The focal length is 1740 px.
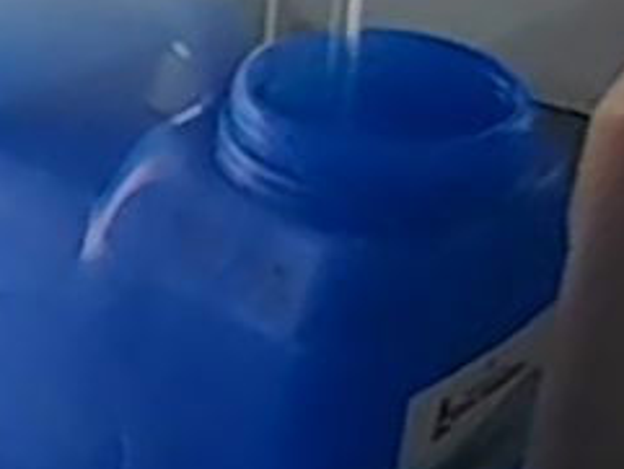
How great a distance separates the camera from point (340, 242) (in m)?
0.648

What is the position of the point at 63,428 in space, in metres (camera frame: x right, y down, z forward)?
(-0.106, 0.083, 0.737)

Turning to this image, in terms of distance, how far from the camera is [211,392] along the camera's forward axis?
2.271 ft

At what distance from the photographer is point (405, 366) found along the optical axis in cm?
66.7

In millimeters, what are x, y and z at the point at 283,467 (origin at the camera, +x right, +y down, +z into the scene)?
(-11, 94, 701)

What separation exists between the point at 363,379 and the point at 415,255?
0.191ft

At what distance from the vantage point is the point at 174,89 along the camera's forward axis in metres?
0.761

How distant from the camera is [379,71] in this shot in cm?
71.0

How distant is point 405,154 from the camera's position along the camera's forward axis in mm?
655

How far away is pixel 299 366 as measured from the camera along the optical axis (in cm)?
67.3

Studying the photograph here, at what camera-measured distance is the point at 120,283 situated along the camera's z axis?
0.701m

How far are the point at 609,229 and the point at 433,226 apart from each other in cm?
21.7

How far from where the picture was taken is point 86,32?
76.0cm

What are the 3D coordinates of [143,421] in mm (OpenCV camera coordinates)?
(-69, 76, 710)

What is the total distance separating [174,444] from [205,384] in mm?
34

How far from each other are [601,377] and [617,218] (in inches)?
3.75

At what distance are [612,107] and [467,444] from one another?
7.67 inches
